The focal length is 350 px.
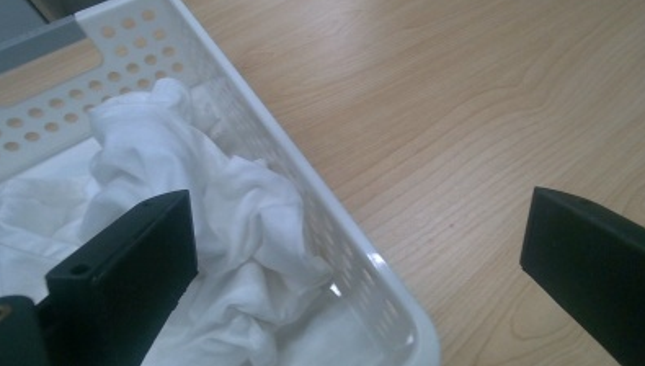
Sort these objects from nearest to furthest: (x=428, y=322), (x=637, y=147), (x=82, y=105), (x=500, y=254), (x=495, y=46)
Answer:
(x=428, y=322), (x=500, y=254), (x=637, y=147), (x=82, y=105), (x=495, y=46)

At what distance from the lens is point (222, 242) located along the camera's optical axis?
165 millimetres

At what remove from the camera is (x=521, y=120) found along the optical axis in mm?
262

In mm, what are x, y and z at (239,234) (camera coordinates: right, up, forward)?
(-41, -25, 175)

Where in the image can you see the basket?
(260, 133)

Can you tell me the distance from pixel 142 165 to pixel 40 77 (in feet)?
0.503

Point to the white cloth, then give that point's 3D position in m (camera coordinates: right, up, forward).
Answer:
[221, 223], at (-0.051, -0.020, 0.177)

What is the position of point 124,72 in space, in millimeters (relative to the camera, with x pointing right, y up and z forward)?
(-152, 85, 268)

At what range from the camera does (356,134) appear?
0.876 ft

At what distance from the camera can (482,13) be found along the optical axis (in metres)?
0.326

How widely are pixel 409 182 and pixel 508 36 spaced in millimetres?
177

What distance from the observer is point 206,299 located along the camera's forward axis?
0.560 ft

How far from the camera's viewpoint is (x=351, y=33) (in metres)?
0.327

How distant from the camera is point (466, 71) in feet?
0.957

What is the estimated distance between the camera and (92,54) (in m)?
0.255

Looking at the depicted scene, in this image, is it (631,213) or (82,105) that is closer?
(631,213)

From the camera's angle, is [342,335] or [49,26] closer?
[342,335]

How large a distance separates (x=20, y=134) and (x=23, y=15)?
128.7 centimetres

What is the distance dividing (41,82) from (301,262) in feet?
0.751
